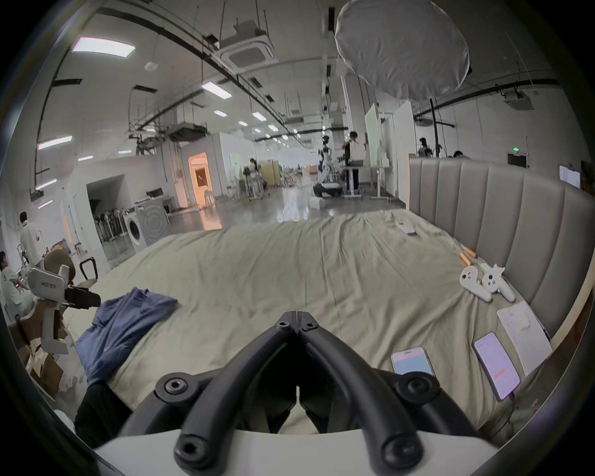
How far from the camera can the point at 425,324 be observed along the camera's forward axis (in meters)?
0.286

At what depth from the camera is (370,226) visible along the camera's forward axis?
0.836m

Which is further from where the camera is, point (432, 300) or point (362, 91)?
point (362, 91)

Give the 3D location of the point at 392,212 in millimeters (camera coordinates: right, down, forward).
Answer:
(590, -158, 989)

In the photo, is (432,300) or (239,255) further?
(239,255)

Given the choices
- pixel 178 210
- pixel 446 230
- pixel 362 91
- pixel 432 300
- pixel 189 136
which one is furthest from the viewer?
pixel 178 210

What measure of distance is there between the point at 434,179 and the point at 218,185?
24.227 ft

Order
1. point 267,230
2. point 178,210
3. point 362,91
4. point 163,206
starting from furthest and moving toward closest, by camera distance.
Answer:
1. point 178,210
2. point 362,91
3. point 163,206
4. point 267,230

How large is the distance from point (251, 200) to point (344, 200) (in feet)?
10.200

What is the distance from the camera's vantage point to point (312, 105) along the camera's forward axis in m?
6.247

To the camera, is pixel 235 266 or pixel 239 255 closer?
pixel 235 266

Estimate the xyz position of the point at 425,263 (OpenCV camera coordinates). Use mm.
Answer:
(423, 84, 480)

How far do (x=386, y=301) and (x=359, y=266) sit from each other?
17.2cm

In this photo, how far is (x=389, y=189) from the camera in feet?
11.685

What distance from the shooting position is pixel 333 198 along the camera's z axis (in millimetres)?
3987

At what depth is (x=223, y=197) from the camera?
6702 millimetres

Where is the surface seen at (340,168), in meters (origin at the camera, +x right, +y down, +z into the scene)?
(1.040, -1.711, 4.029)

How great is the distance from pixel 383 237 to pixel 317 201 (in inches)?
102.27

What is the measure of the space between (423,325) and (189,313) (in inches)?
23.49

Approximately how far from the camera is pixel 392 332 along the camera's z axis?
29.6 centimetres

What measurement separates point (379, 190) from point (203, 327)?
3.918 metres

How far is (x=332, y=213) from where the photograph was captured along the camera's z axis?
9.416 feet

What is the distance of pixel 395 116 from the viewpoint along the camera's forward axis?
2349mm
